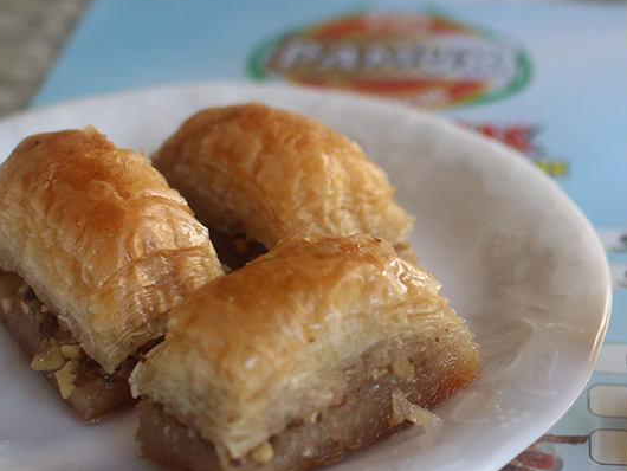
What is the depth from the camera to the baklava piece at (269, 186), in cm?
25.6
